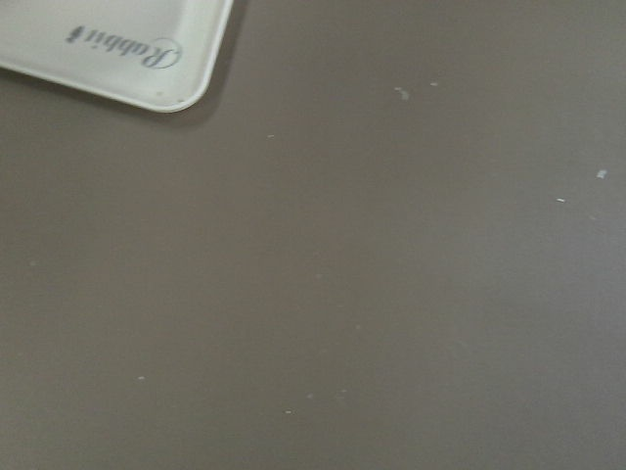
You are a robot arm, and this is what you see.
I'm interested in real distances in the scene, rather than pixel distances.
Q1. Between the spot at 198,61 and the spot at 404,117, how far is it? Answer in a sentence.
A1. Measured in 3D, the distance from the spot at 404,117 to the spot at 198,61 is 16.9 cm.

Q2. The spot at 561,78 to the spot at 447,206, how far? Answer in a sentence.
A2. distance from the spot at 561,78 to the spot at 447,206 is roughly 14.5 cm

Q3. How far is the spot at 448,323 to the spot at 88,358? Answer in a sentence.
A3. A string stretched from the spot at 448,323 to the spot at 88,358 would measure 26.8 cm.

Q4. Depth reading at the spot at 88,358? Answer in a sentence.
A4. Looking through the camera, the spot at 88,358 is about 33.2 cm away.

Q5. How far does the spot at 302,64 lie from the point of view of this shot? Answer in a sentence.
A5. In this image, the depth of the spot at 302,64 is roughly 36.5 cm.

